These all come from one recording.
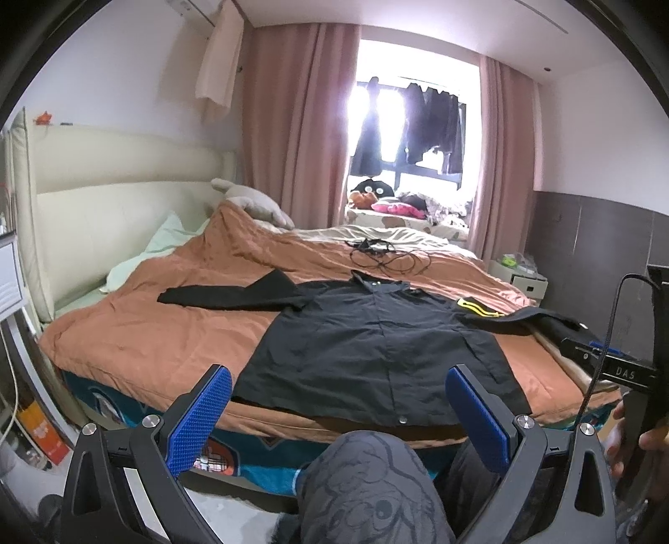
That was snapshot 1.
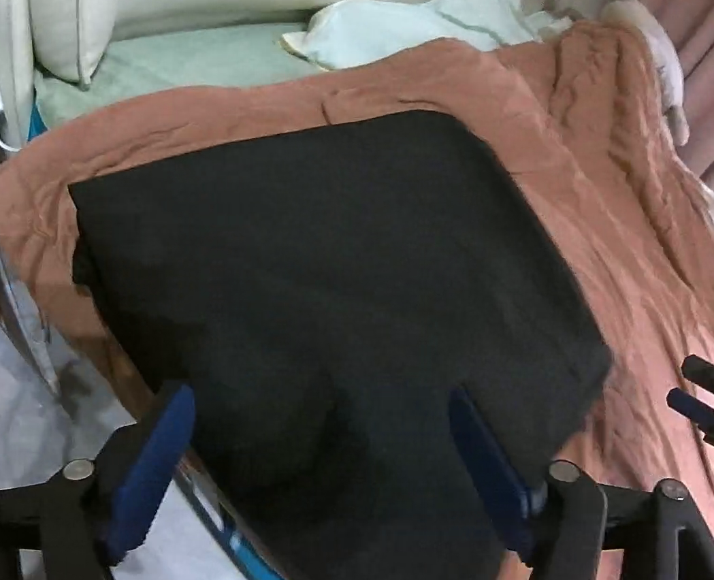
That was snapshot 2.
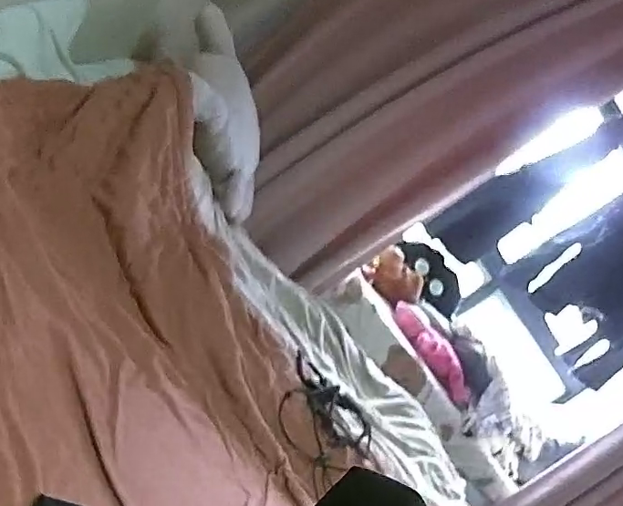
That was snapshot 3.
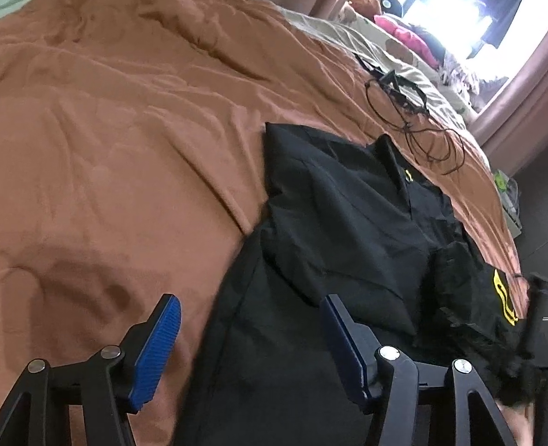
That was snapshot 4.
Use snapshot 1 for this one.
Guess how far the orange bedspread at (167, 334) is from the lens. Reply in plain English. The camera's distance to the orange bedspread at (167, 334) comes out to 51.0 cm.
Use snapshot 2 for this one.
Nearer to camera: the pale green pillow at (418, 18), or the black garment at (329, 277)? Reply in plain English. Of the pale green pillow at (418, 18) and the black garment at (329, 277), nearest the camera position is the black garment.
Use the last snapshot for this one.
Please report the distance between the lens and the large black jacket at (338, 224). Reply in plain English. Along the camera's viewing axis, the large black jacket at (338, 224) is 29.5 cm out.
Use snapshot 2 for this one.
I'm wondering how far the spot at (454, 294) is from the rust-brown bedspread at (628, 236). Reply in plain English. Going straight from the rust-brown bedspread at (628, 236) to the spot at (454, 294) covers 54.2 cm.
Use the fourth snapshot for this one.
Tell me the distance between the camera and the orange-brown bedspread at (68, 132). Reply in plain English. The orange-brown bedspread at (68, 132) has a depth from the camera of 21.9 cm.
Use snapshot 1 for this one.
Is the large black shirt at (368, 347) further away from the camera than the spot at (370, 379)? Yes.
